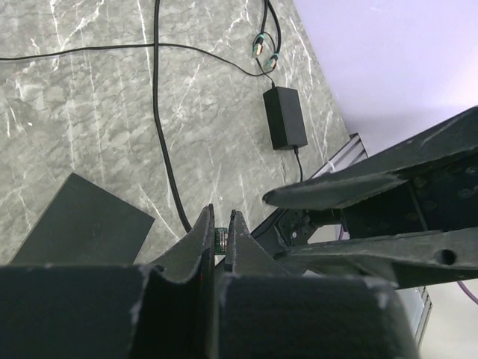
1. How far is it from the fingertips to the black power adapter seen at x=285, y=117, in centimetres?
38 cm.
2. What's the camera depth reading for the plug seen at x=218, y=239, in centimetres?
10 cm.
